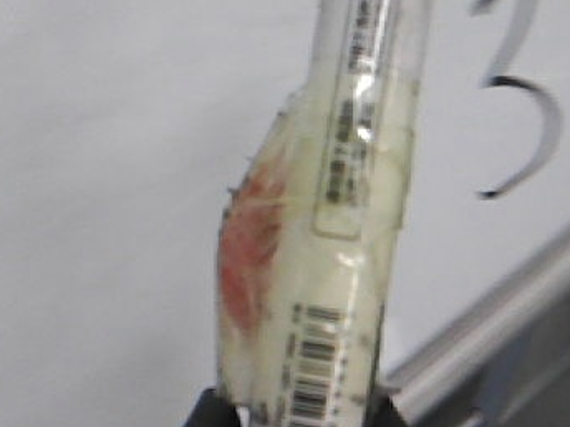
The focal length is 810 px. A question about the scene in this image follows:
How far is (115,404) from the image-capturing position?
0.21m

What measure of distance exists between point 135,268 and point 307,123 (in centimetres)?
12.0

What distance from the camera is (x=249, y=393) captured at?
101 mm

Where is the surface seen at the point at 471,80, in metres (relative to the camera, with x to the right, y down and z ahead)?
(0.056, -0.040, 0.247)

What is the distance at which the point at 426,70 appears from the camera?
23.7 cm

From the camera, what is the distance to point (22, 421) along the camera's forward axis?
7.80 inches

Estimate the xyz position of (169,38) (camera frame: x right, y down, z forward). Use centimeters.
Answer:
(-2.8, -4.2, 19.7)

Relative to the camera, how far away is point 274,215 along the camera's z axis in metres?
0.10

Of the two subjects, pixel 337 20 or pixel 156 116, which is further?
pixel 156 116

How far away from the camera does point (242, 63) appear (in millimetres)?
208

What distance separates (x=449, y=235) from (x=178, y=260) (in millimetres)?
92

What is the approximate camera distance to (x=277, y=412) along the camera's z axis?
95mm

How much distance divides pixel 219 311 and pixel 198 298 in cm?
10.9

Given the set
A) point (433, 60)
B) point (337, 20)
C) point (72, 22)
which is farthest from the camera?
point (433, 60)

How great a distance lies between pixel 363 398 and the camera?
97mm

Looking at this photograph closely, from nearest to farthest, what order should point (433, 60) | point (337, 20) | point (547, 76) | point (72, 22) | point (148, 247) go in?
1. point (337, 20)
2. point (72, 22)
3. point (148, 247)
4. point (433, 60)
5. point (547, 76)

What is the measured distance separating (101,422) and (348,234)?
13.7 centimetres

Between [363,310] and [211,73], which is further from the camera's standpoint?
[211,73]

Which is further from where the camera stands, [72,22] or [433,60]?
[433,60]

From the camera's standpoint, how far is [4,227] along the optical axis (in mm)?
186

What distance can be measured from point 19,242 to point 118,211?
0.02m

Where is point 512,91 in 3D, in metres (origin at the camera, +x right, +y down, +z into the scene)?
(0.072, -0.038, 0.256)

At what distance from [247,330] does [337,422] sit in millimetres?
16
